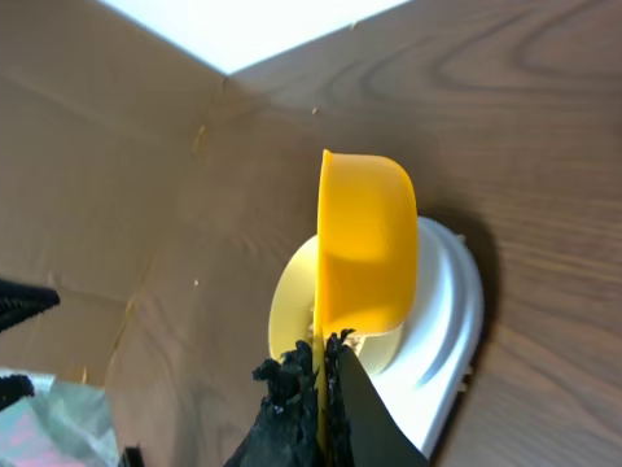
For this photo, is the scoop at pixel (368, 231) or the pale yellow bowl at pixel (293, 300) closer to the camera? the scoop
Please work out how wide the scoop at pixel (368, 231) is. approximately 3.1 cm
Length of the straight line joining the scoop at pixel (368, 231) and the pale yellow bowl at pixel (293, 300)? approximately 24.1 cm
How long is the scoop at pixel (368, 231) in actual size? approximately 6.0 cm
